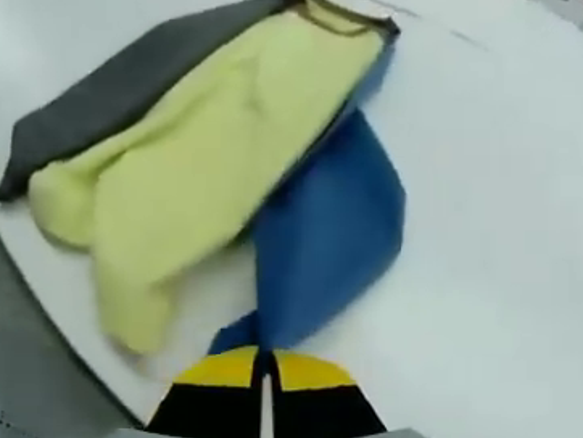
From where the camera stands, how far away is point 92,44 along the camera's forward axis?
1.175ft

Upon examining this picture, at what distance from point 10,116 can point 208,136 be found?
0.846 ft

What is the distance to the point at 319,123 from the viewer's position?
10.29 inches

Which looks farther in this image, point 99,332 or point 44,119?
point 44,119

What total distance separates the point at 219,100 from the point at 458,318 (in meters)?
0.255

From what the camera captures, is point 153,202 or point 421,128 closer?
point 153,202

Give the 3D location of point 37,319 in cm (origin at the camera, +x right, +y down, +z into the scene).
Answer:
(-18.5, 7.8, 19.4)

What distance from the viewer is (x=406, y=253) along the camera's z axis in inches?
8.69

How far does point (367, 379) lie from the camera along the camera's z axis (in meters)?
0.176

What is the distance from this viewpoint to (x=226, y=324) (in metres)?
0.189

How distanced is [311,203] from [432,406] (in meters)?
0.148

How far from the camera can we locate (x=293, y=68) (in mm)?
311

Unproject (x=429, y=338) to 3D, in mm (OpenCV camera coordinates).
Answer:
(85, 74, 190)

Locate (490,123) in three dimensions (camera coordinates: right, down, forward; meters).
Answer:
(0.210, -0.097, 0.305)

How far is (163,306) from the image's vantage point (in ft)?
0.557

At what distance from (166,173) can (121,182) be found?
0.033m

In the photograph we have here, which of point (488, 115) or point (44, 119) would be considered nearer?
point (44, 119)

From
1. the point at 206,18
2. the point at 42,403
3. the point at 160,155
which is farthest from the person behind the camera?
the point at 206,18

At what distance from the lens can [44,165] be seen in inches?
8.44

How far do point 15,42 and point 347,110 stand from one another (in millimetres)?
572

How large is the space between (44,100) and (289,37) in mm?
290

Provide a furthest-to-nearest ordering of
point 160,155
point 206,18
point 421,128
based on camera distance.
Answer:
point 206,18 → point 421,128 → point 160,155

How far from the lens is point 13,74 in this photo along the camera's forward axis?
1.069 ft
